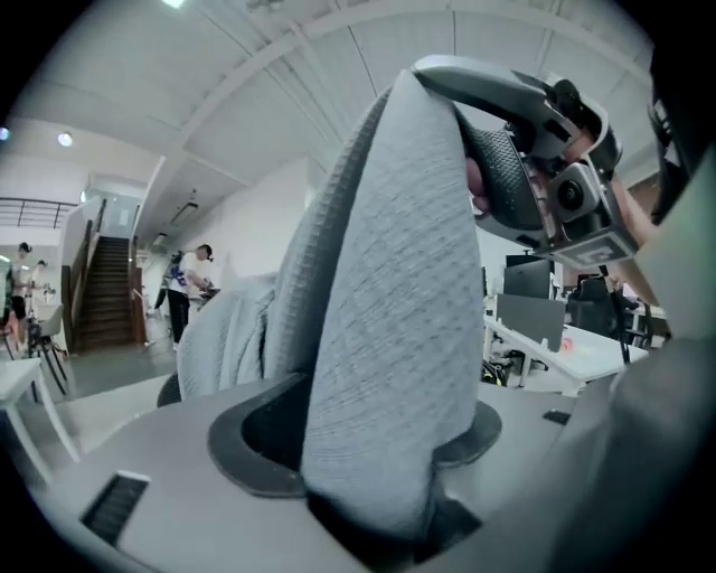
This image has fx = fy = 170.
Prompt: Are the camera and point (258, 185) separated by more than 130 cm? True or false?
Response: True.

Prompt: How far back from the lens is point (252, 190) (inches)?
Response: 87.4 in.

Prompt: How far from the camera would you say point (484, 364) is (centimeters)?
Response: 117.6 cm.

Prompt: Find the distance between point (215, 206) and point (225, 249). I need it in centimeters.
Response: 116.7 cm.

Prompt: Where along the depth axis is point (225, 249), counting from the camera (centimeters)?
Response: 244.5 cm.

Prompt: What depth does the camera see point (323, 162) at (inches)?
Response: 83.1 in.

